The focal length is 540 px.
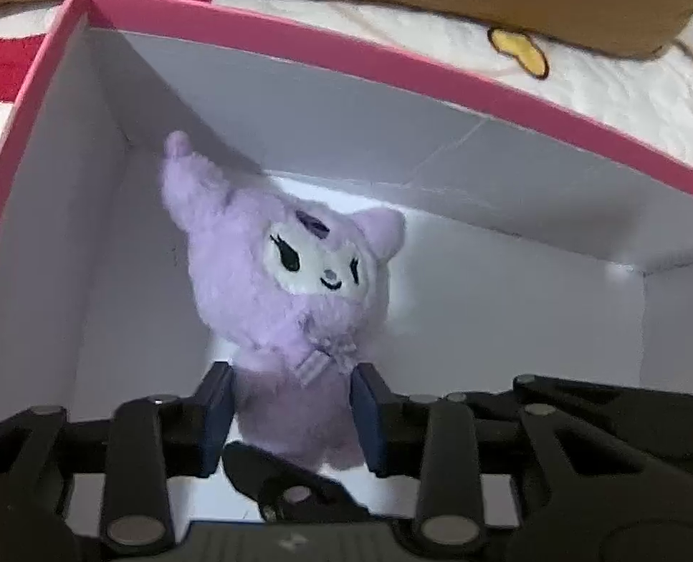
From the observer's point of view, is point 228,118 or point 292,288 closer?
point 292,288

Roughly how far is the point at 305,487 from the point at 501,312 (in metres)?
0.15

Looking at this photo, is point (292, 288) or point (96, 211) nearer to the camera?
point (292, 288)

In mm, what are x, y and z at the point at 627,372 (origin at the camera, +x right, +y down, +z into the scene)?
(156, 52, 265)

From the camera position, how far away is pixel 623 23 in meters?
0.26

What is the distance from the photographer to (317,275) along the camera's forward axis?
14.1cm

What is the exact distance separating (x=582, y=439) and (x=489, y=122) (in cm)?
10.5

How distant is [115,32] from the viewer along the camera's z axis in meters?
0.13

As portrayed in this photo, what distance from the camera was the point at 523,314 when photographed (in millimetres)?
252

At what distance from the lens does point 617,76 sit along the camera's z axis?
303 millimetres

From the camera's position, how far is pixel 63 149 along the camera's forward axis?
0.14m

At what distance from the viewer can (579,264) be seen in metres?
0.27

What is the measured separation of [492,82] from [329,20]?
13.9 cm

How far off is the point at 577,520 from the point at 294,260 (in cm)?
9.8

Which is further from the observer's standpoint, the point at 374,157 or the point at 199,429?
the point at 374,157

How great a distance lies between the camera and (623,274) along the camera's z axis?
0.27 m

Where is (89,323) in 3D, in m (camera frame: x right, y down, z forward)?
(-0.103, 0.018, 0.199)
